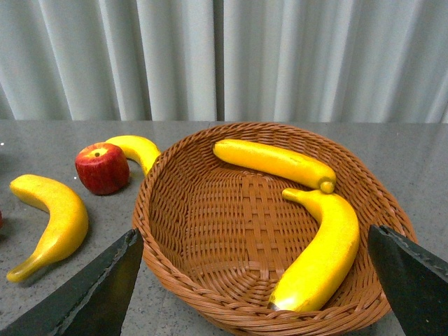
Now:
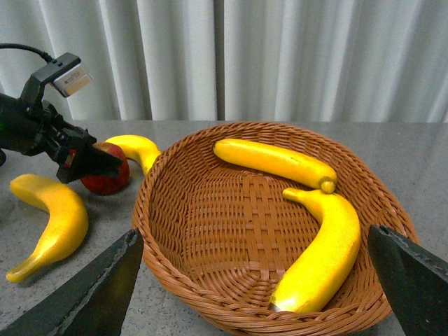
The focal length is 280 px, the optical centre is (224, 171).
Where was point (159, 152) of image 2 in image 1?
[159, 153]
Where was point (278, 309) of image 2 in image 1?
[277, 308]
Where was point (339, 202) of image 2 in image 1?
[338, 202]
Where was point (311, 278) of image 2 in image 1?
[310, 277]
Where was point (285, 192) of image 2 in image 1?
[284, 192]
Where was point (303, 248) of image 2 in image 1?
[302, 247]
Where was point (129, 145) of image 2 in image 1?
[129, 145]
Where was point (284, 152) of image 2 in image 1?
[283, 152]
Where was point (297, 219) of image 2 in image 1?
[297, 219]
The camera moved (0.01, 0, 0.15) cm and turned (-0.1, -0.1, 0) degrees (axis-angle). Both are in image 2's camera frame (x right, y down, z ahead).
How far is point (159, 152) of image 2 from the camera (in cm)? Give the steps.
Same point in image 1: (159, 153)
Lens distortion: small
Corrected for the turn = (159, 153) rotated by (0.1, 0.1, 0) degrees = (160, 153)
Parallax in x = 160 - 159 = 1 px, too small to triangulate
Depth ≈ 42.9 cm
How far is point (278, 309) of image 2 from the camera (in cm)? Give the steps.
Same point in image 1: (277, 308)
Lens distortion: small
Corrected for the turn = (277, 308) rotated by (0.1, 0.1, 0) degrees = (277, 307)
Parallax in y = 307 - 309 = -2 px, too small to triangulate
Depth ≈ 19.6 cm
